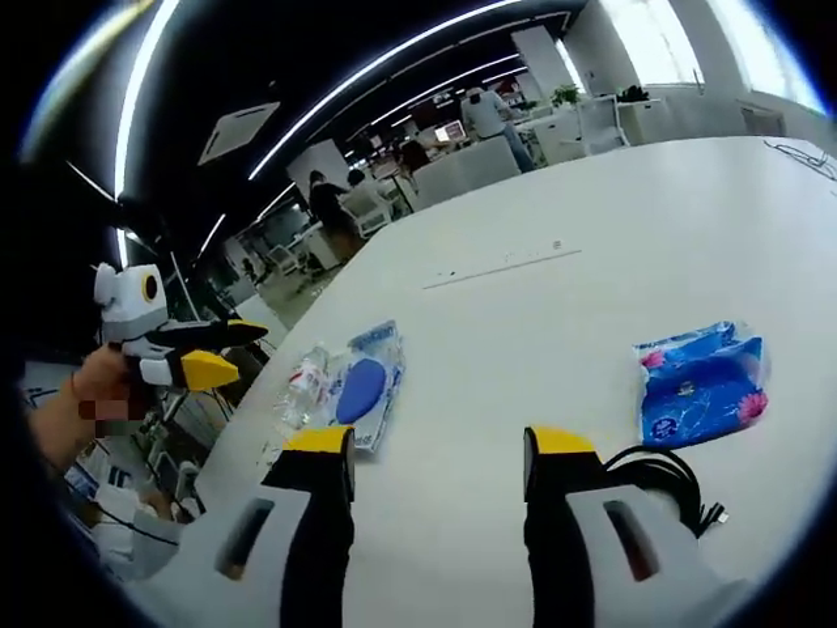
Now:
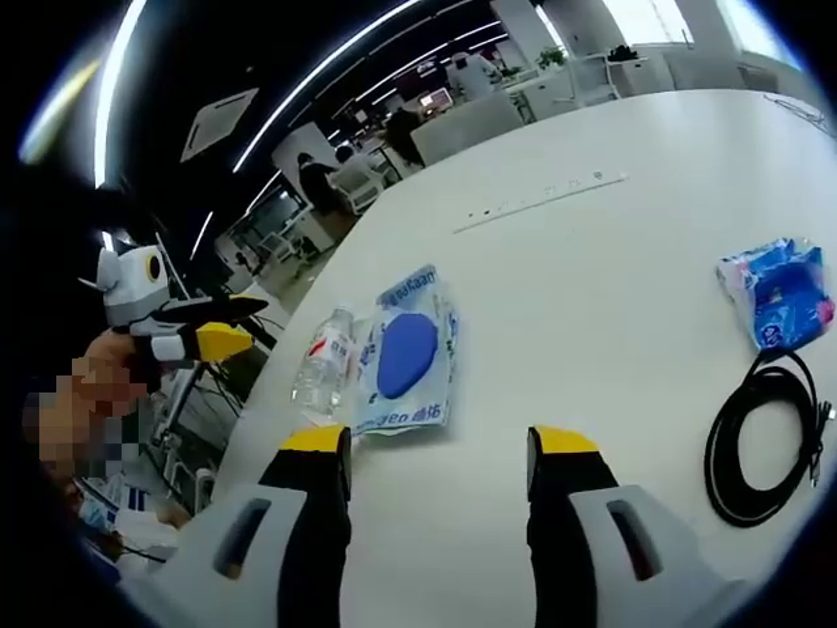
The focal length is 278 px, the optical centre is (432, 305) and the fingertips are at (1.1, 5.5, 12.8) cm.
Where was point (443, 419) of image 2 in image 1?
[372, 447]
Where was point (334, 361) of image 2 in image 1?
[307, 390]
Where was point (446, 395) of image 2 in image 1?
[378, 429]
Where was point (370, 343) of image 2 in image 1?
[338, 378]
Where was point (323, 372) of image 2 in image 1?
[298, 397]
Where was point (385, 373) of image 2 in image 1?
[342, 405]
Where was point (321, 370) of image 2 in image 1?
[296, 395]
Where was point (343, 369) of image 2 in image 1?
[314, 396]
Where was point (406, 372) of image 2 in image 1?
[356, 406]
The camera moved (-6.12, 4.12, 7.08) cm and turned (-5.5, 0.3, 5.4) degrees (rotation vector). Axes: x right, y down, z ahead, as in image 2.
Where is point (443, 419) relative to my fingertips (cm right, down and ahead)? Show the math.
Match in image 1: (372, 447)
Lens distortion: too large to triangulate
Estimated depth ≈ 20.5 cm
Right of the camera ≈ 0.8 cm
Down from the camera ≈ 9.0 cm
Offset = (right, down, depth) − fingertips = (0.8, 9.0, 20.5) − (1.1, 5.5, 12.8) = (-0.3, 3.5, 7.7) cm
If I closed now, would that point be between the fingertips? no
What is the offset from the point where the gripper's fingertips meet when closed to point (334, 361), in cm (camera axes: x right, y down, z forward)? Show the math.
Match in image 1: (307, 390)
Lens distortion: too large to triangulate
Estimated depth ≈ 31.6 cm
Right of the camera ≈ -11.9 cm
Down from the camera ≈ 6.8 cm
Offset = (right, down, depth) − fingertips = (-11.9, 6.8, 31.6) − (1.1, 5.5, 12.8) = (-13.0, 1.3, 18.8) cm
If I closed now, would that point be between the fingertips? no
